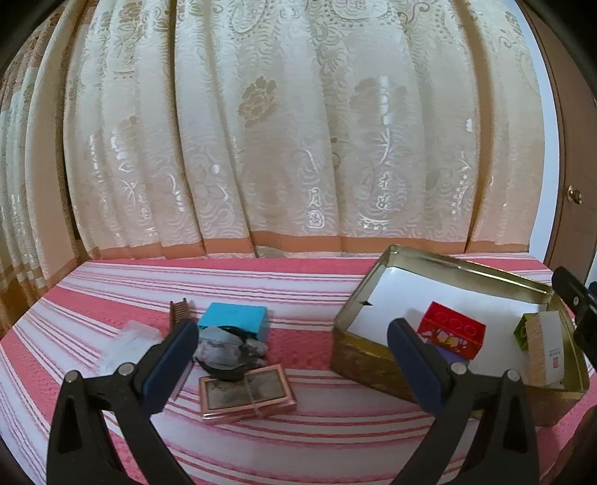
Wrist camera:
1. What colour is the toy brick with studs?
The toy brick is red.
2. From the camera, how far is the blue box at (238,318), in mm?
214
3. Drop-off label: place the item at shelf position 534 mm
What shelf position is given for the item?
534 mm
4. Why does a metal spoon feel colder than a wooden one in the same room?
Metal conducts heat away from your hand faster than wood does.
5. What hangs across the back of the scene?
A patterned curtain hangs across the back.
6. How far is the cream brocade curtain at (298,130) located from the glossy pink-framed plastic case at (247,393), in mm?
323
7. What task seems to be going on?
Sorting small objects into a container
